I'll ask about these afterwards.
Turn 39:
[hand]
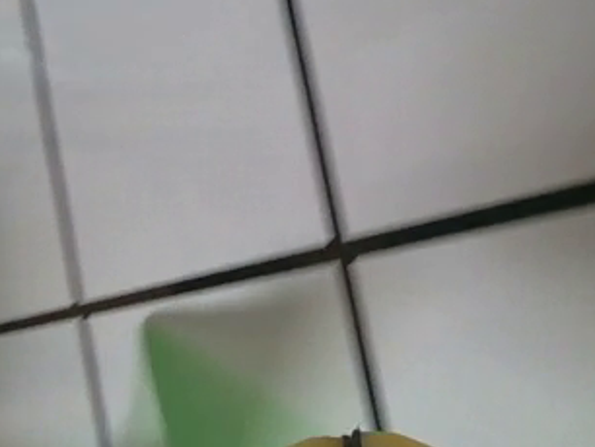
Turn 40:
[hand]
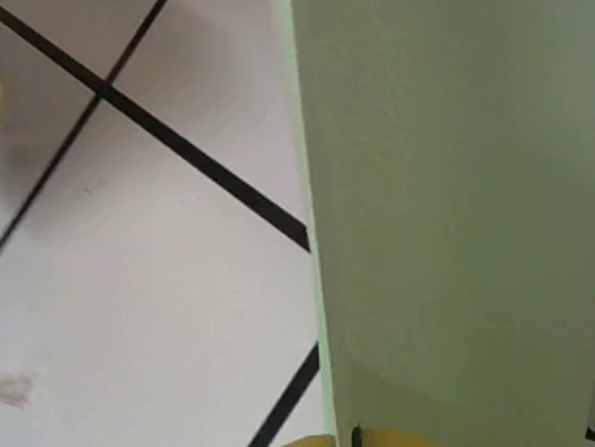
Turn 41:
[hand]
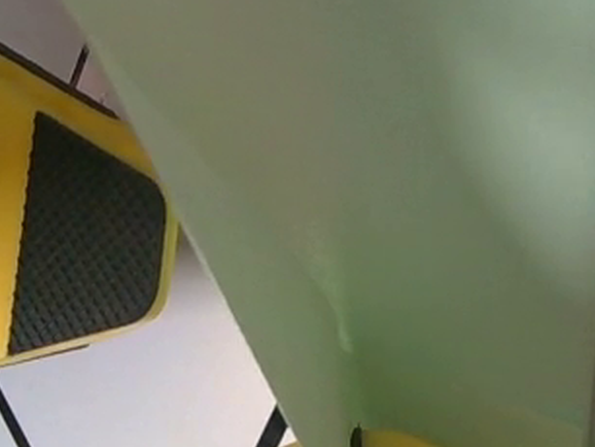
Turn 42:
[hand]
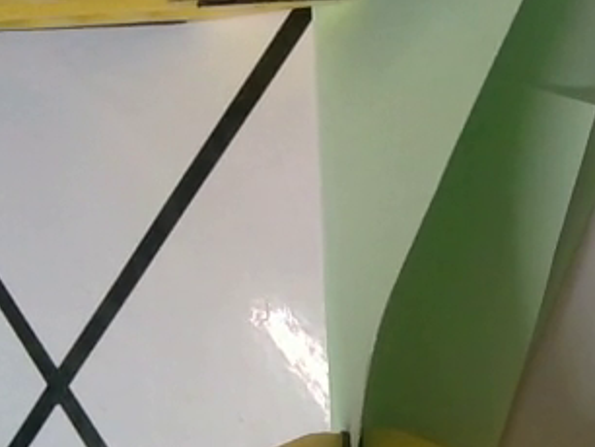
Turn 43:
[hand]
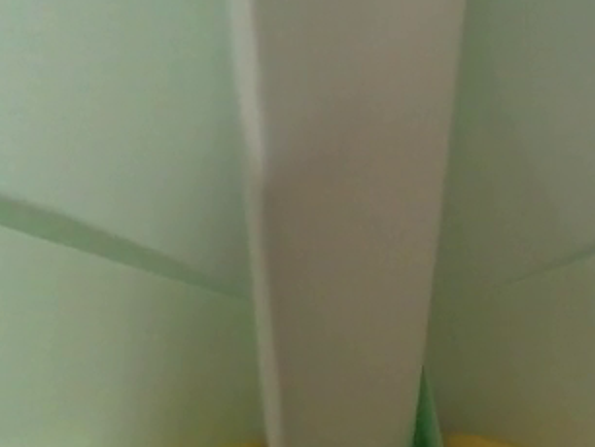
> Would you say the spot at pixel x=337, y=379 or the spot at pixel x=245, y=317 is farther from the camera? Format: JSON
{"result": "spot at pixel x=245, y=317"}
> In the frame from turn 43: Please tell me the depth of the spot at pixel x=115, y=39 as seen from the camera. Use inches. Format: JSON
{"result_in": 3.7}
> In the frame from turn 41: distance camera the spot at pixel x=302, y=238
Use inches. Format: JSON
{"result_in": 4.6}
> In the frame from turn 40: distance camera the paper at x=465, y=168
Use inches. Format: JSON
{"result_in": 5.4}
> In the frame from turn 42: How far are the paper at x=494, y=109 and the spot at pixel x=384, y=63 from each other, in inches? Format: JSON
{"result_in": 0.7}
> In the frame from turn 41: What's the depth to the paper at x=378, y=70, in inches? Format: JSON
{"result_in": 4.3}
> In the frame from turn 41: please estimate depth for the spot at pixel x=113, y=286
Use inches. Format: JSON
{"result_in": 3.6}
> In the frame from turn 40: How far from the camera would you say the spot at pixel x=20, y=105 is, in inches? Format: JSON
{"result_in": 8.7}
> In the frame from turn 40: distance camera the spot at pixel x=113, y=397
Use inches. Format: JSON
{"result_in": 6.6}
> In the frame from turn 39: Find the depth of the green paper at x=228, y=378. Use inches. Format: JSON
{"result_in": 6.8}
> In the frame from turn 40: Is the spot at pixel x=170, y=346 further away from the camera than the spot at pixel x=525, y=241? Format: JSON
{"result": true}
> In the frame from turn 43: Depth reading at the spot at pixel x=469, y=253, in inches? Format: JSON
{"result_in": 3.5}
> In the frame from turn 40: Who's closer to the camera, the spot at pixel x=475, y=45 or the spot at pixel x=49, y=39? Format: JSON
{"result": "spot at pixel x=475, y=45"}
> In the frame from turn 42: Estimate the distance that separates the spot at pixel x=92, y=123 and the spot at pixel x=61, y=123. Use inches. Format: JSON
{"result_in": 0.3}
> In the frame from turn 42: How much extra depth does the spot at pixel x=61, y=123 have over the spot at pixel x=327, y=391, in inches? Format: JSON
{"result_in": 1.3}
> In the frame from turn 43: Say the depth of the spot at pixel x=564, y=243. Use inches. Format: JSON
{"result_in": 3.5}
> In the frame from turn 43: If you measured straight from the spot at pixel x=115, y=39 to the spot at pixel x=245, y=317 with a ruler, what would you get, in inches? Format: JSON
{"result_in": 1.5}
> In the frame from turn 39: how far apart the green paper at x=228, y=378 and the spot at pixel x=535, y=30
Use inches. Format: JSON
{"result_in": 4.0}
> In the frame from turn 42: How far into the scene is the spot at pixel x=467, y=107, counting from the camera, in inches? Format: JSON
{"result_in": 3.6}
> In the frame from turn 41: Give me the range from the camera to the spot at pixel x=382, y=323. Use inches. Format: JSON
{"result_in": 4.1}
